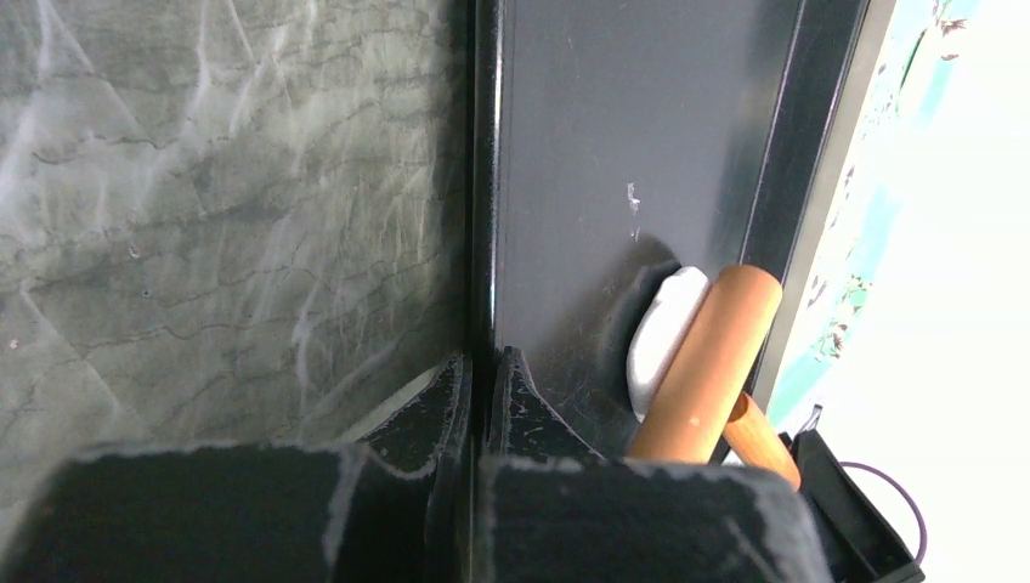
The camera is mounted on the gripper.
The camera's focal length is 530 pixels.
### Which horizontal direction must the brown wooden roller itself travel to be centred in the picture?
Left

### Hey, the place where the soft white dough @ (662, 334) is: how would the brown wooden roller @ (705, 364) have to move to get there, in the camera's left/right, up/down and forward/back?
Left 0.6 inches / up 0.5 inches / forward 0.4 inches

